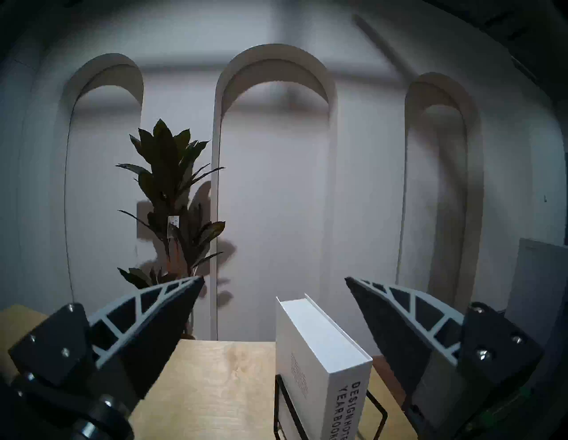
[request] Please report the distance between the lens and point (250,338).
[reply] Approx. 1.64 metres
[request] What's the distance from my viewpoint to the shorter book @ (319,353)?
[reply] Approx. 0.19 metres
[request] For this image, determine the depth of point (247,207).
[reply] Approx. 1.56 metres
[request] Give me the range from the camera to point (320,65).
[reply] Approx. 1.36 metres
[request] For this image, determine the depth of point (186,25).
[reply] Approx. 1.24 metres
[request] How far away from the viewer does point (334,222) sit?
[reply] Approx. 1.42 metres
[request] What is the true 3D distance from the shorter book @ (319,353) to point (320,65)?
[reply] Approx. 1.67 metres
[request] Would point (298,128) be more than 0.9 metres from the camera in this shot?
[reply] Yes
